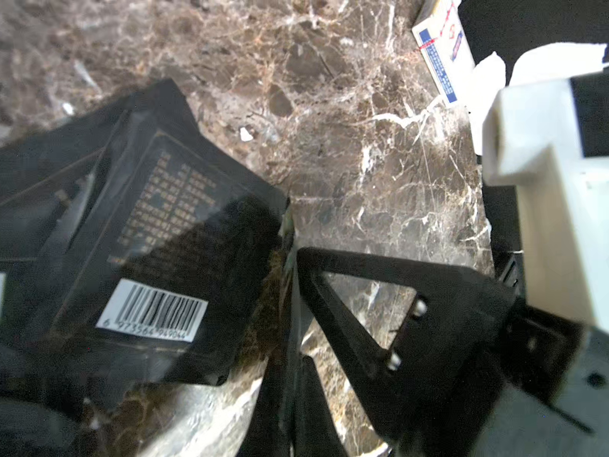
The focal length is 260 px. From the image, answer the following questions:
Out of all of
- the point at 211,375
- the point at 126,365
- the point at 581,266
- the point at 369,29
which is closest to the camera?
the point at 581,266

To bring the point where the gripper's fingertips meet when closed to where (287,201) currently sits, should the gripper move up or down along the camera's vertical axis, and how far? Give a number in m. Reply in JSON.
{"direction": "up", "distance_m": 0.062}

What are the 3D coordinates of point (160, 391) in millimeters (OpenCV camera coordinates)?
(-57, 60, 102)

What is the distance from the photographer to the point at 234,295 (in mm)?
118

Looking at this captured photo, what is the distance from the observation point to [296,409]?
0.070 metres

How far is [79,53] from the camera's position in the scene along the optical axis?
8.7 centimetres

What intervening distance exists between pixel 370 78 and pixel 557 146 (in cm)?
14.6

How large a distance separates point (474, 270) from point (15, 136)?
15.3cm

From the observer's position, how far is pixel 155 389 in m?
0.100

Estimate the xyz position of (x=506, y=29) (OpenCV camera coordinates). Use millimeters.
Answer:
(267, -248, 338)

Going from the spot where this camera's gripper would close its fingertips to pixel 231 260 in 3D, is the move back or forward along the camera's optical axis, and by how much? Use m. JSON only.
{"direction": "forward", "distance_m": 0.019}

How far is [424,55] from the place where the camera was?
0.246 metres

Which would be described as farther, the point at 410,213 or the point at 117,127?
the point at 410,213

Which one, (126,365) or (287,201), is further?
(287,201)

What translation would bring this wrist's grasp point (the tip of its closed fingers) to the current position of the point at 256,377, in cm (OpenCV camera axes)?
(-2.2, 2.1, 3.1)

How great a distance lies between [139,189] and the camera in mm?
91

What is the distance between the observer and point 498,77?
1.178 feet

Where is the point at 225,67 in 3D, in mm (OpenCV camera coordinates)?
(-38, -73, 121)

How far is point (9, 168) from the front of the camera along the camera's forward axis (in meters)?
0.074

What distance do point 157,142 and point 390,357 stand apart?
0.114m

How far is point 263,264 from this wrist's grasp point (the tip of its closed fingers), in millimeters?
49

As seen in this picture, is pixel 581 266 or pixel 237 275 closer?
pixel 581 266

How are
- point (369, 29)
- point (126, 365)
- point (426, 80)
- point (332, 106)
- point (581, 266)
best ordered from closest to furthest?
point (581, 266), point (126, 365), point (332, 106), point (369, 29), point (426, 80)

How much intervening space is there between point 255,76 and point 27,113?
0.091 m

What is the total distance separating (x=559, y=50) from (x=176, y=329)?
1.584 feet

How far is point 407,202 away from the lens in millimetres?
223

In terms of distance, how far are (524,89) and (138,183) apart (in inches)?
5.24
